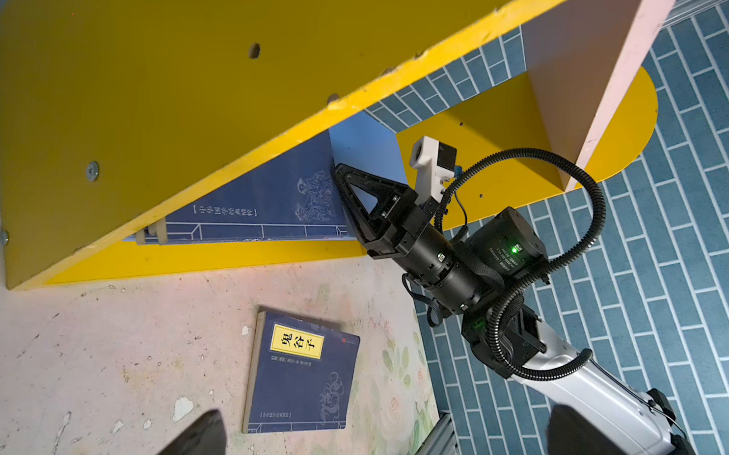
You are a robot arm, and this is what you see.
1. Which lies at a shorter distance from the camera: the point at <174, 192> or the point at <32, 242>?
point at <174, 192>
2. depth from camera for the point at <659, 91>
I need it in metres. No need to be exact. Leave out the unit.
0.68
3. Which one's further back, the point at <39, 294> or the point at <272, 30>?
point at <39, 294>
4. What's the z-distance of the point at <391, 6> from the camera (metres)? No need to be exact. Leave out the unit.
0.11
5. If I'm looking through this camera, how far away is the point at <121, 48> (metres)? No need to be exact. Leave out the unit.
0.19
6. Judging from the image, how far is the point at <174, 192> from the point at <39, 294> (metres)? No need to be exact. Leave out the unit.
0.21
